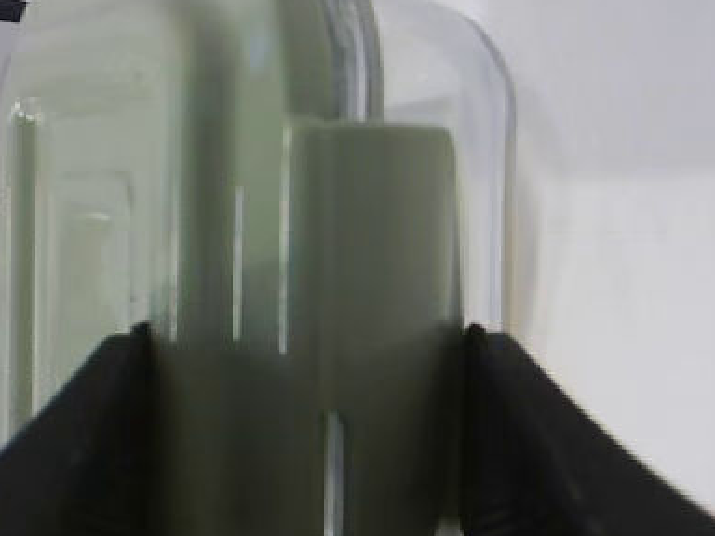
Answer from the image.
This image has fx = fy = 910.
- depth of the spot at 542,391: 10 cm
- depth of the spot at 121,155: 13 cm
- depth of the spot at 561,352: 30 cm
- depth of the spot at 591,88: 30 cm
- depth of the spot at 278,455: 10 cm
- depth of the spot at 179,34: 11 cm
